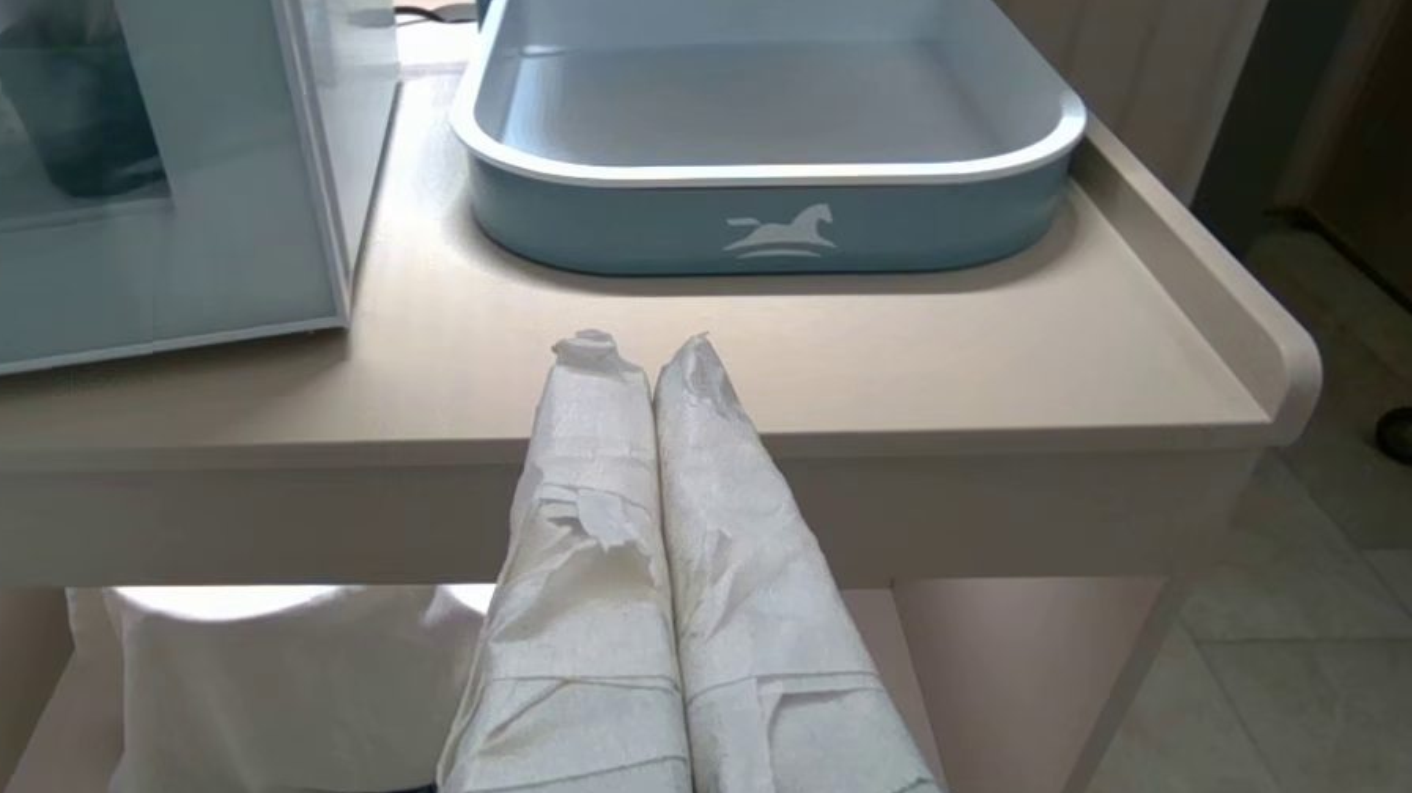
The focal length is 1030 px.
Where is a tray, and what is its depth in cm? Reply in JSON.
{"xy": [762, 123], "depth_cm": 69.5}
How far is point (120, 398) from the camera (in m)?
0.481
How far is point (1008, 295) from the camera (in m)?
0.516
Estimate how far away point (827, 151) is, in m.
0.657
